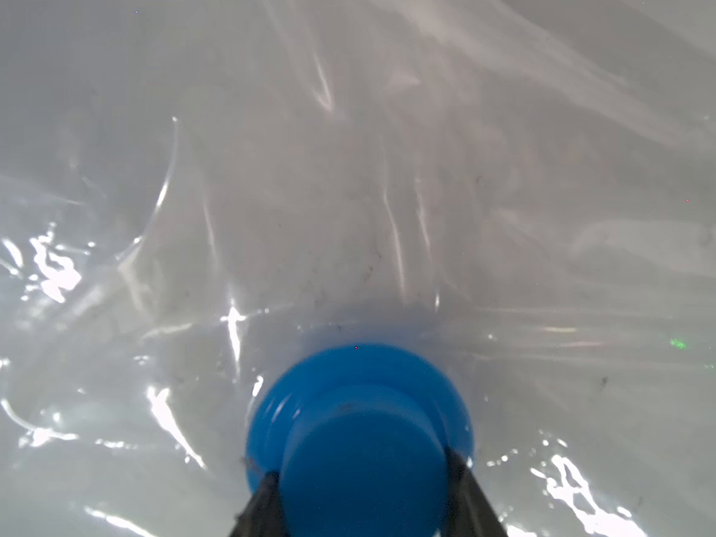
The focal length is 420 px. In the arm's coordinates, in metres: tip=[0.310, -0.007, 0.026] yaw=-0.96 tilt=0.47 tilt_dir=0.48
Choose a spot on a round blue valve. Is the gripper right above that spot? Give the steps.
Round blue valve: pixel (377, 503)
Spot straight below the gripper: (361, 485)
Offset right in the picture: about 0.002 m
Offset up in the picture: about 0.003 m
Picture right, in the arm's axes = (cos(yaw), sin(yaw)) = (cos(-0.96), sin(-0.96)) = (0.574, -0.819)
Picture up, in the arm's axes = (-sin(yaw), cos(yaw)) = (0.819, 0.574)
Move = offset right * picture right + offset up * picture up = 0.002 * (0.574, -0.819) + 0.003 * (0.819, 0.574) = (0.004, 0.000) m
New position = tip + move = (0.310, -0.007) + (0.004, 0.000) = (0.314, -0.007) m
Distance to move = sqrt(0.004^2 + 0.000^2) = 0.004 m
Lined up (within 0.02 m)? 0.004 < 0.02, so yes
